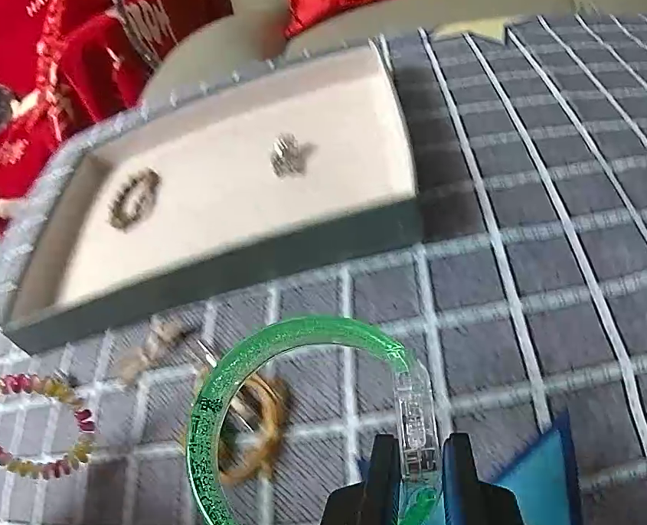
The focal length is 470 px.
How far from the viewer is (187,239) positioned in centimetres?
30.6

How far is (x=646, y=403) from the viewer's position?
0.491 feet

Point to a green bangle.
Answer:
[212, 430]

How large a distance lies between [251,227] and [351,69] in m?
0.176

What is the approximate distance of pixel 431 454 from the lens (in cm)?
11.0

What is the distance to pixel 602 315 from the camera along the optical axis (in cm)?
18.2

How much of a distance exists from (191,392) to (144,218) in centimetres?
16.7

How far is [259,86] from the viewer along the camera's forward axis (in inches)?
15.20

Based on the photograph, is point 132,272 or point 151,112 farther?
point 151,112

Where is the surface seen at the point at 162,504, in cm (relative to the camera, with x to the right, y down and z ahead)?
(-8.1, 10.9, 19.2)

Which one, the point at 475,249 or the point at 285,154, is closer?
the point at 475,249

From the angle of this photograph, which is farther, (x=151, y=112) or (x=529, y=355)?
(x=151, y=112)

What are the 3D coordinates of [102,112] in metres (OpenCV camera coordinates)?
(-0.481, -0.327, 0.895)

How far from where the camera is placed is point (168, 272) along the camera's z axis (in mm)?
245

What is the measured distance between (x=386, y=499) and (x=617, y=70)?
38.0cm

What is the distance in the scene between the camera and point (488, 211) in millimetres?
243

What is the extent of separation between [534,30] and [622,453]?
0.396m

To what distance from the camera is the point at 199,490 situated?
125 mm
